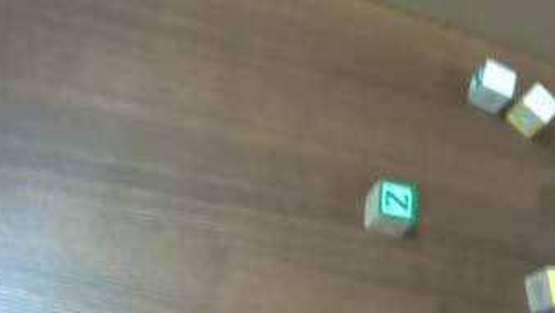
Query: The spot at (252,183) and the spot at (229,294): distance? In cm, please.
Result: About 8.7 cm.
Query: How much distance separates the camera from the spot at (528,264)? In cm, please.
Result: About 41.1 cm.
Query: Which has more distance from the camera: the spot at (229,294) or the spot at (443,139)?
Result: The spot at (443,139).
